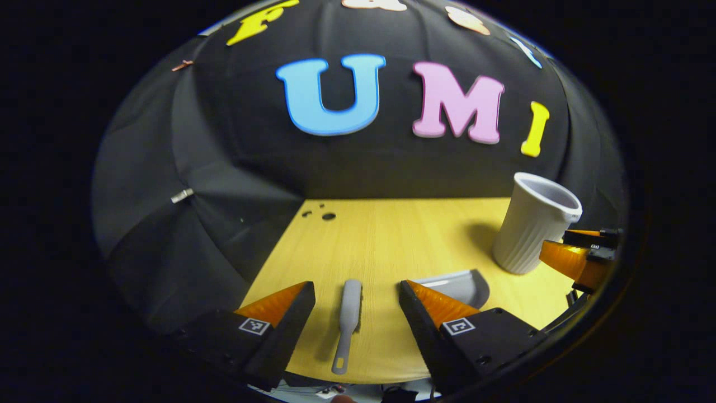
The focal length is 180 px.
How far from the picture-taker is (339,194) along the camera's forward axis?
29.29 inches

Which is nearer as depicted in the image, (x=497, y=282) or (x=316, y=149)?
(x=497, y=282)

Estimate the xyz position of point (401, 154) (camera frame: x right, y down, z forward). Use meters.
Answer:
(0.159, -0.210, 0.615)

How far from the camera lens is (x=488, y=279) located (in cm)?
33.9

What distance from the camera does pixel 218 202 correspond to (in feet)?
1.78

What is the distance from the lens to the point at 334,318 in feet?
1.01

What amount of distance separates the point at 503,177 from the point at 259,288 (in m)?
1.02

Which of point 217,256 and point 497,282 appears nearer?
point 497,282

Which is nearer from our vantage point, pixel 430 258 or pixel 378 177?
pixel 430 258

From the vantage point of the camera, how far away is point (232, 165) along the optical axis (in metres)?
0.61

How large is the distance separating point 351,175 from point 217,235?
23.79 inches

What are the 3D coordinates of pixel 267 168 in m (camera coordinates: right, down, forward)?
(-0.372, -0.173, 0.655)

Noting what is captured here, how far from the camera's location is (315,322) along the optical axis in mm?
297

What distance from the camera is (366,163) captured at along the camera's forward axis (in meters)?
0.65

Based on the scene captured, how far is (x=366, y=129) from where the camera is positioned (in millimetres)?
562

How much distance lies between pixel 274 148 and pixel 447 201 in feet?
2.53

